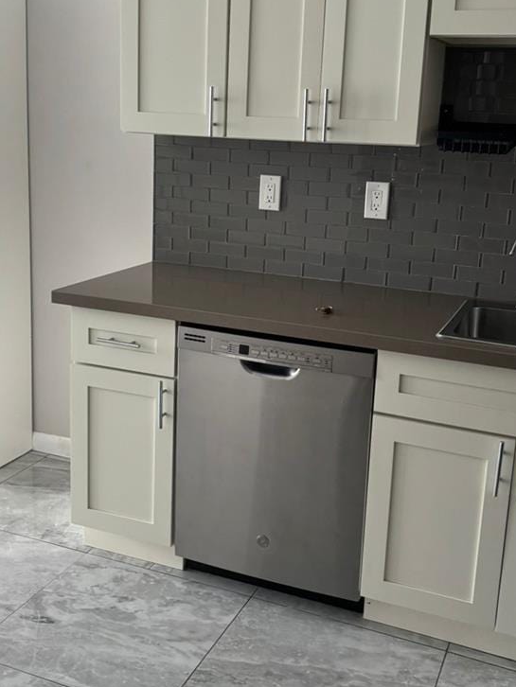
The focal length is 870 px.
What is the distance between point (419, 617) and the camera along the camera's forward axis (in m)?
2.67

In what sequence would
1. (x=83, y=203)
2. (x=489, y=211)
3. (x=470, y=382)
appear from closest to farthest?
(x=470, y=382) < (x=489, y=211) < (x=83, y=203)

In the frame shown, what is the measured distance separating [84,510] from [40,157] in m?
1.51

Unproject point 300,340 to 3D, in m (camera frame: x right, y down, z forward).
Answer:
(0.12, -0.01, 2.55)

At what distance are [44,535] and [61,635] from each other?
64 centimetres

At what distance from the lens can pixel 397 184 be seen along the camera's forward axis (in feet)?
9.67

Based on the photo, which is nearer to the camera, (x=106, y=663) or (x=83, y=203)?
(x=106, y=663)

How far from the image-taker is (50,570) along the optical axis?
292 centimetres

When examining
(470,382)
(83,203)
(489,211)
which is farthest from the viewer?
(83,203)

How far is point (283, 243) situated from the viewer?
3136 mm

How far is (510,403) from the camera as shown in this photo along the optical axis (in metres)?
2.34

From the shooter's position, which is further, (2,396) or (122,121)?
(2,396)

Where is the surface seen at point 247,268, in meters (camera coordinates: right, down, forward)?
(-0.04, -0.28, 3.21)

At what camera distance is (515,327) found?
9.04 ft

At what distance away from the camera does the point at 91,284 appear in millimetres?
2902

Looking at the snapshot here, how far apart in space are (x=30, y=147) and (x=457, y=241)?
1819 millimetres

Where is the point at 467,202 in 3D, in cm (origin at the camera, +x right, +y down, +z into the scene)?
(69, -47, 288)

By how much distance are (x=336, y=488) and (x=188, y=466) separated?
0.49 m

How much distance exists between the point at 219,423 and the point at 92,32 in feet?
5.59

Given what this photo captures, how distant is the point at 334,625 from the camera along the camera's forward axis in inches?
106

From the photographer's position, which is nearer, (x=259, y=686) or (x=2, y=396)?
(x=259, y=686)

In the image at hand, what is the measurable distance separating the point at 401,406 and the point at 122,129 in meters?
1.36

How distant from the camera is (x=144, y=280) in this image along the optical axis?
3001 millimetres
